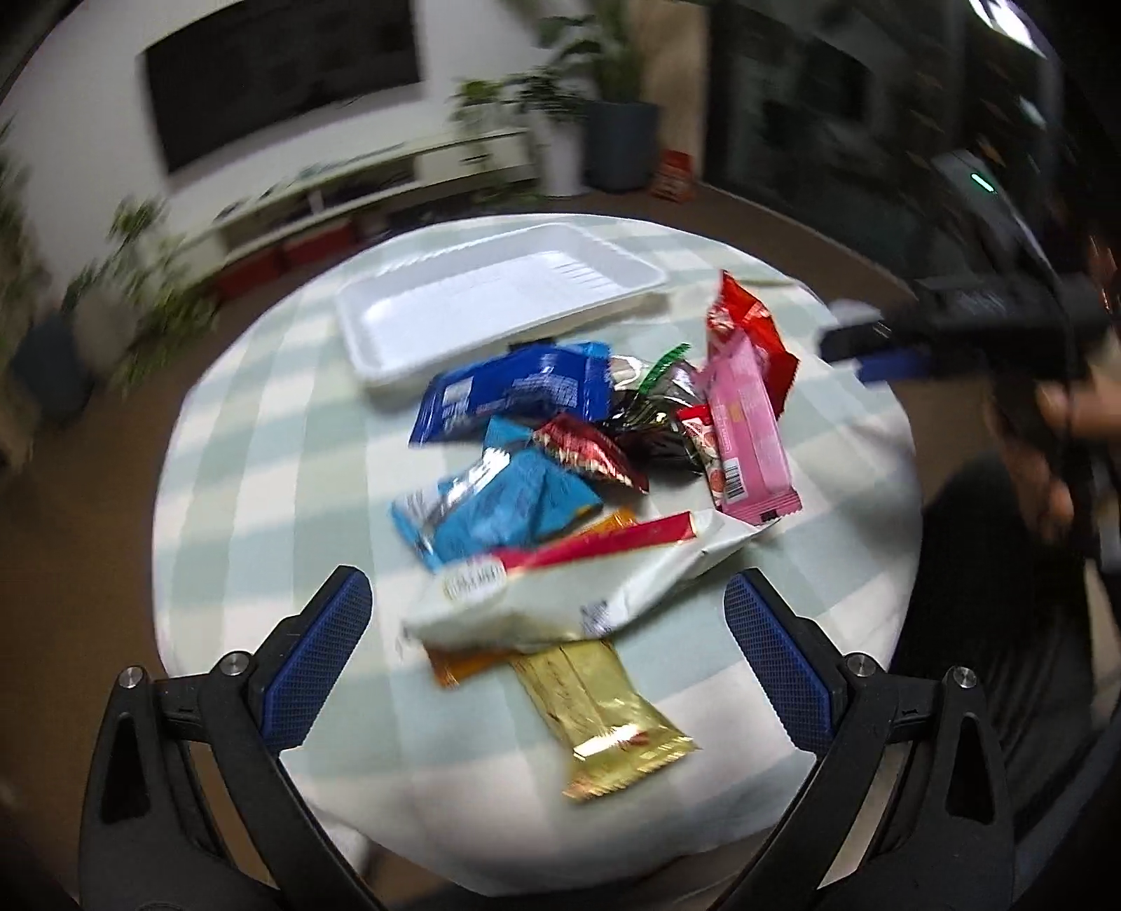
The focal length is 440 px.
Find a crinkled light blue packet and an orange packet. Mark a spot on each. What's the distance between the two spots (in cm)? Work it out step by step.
Crinkled light blue packet: pixel (516, 497), depth ≈ 24.3 cm
Orange packet: pixel (453, 668), depth ≈ 20.1 cm
Difference in the image plane ≈ 9.2 cm
Depth difference = 24.3 − 20.1 = 4.2 cm
Total distance = √(difference in the image plane² + depth difference²) = √(9.2² + 4.2²) = 10.1 cm
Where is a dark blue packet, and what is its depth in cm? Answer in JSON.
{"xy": [534, 380], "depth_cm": 28.5}
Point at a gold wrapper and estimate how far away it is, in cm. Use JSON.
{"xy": [616, 735], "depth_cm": 15.8}
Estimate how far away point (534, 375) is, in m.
0.286
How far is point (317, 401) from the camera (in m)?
0.361
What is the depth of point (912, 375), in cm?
14.6
